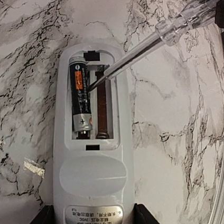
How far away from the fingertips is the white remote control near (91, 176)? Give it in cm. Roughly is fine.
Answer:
3
